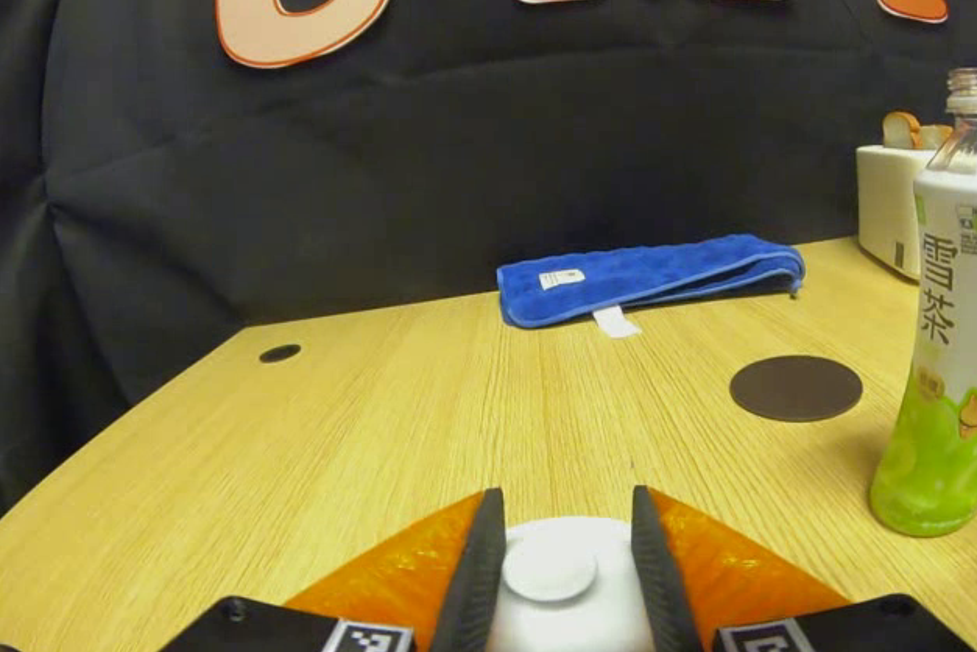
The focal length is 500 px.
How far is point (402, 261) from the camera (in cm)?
64.0
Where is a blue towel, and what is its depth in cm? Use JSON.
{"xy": [647, 275], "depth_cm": 55.9}
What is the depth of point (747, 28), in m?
0.50
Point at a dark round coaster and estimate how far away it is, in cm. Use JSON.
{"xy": [792, 387], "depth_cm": 32.6}
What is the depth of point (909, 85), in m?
0.51
